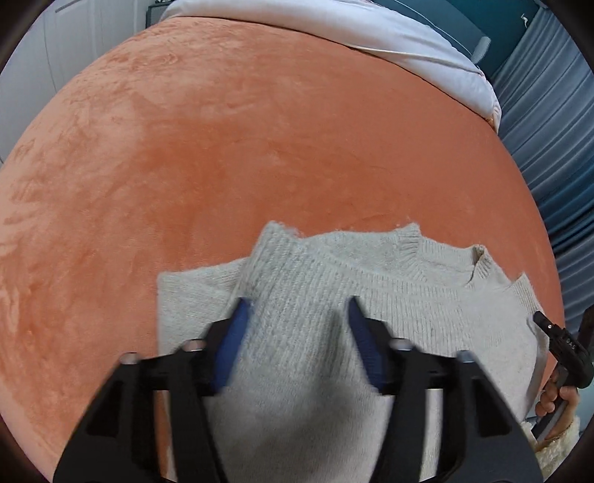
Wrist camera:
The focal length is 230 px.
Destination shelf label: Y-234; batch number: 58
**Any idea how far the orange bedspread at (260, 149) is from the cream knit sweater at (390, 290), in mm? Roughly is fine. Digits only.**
177

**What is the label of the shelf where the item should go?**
Y-234

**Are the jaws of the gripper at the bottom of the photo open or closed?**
The gripper is open, with a gap between its two jaws.

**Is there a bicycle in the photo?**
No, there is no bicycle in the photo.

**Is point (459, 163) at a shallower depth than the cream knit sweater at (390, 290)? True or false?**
false

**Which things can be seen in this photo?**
In view are a knit garment, an orange cover, white fabric, a blue-grey curtain, two dark gripper jaws, and a hand with a black device.

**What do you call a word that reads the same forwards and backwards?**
It is called a palindrome.

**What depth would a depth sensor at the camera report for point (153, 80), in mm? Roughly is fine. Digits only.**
221

